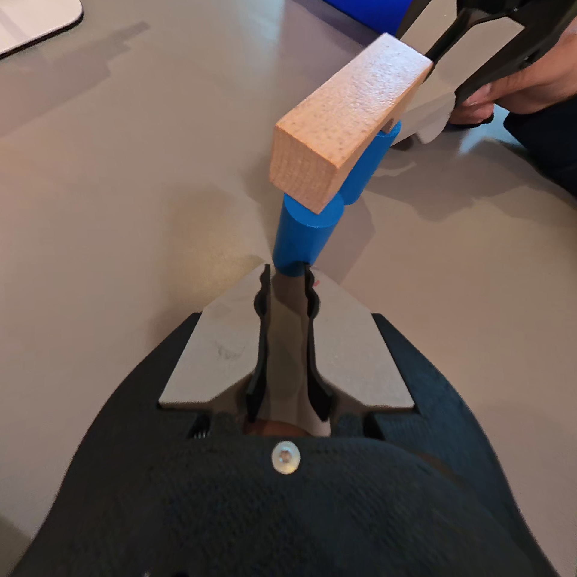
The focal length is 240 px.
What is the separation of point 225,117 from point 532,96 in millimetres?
253

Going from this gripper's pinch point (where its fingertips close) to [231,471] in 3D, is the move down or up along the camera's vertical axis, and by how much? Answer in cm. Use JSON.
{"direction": "down", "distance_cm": 5.0}

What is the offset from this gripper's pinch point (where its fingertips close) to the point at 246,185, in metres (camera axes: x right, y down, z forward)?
(-0.032, -0.065, 0.033)

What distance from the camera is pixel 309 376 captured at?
76 millimetres

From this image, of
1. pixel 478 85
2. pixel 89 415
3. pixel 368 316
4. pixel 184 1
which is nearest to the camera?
pixel 368 316

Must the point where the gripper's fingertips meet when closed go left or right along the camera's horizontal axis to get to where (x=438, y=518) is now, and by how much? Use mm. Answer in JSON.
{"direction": "right", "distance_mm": 26}

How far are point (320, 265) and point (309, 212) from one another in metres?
0.067

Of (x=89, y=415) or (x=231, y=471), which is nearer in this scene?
(x=231, y=471)

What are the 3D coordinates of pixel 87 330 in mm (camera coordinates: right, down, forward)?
(-114, 24, 137)

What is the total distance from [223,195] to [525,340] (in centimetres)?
25.0

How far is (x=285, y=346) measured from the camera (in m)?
0.152

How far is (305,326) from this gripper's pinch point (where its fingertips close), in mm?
41

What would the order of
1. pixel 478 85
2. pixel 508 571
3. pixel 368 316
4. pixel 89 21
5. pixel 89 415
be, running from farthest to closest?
pixel 89 21 → pixel 478 85 → pixel 89 415 → pixel 368 316 → pixel 508 571

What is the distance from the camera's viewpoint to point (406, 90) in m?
0.106

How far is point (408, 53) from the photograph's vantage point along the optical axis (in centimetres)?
11.6

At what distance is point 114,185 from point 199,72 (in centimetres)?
13.6

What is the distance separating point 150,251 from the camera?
0.517ft

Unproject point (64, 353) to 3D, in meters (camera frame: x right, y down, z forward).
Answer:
(-0.122, 0.035, 0.132)

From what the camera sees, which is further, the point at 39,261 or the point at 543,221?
the point at 543,221

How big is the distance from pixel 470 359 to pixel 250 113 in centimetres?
26.1

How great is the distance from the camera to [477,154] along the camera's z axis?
0.789 feet

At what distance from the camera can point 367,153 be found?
0.146 meters

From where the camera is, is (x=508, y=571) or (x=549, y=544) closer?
(x=508, y=571)

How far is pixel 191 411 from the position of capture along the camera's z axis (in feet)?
0.204

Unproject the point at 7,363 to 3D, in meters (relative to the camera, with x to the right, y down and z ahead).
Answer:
(-0.146, 0.039, 0.126)

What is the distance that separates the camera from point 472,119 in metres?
0.213

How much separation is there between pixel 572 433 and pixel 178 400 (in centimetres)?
25.1
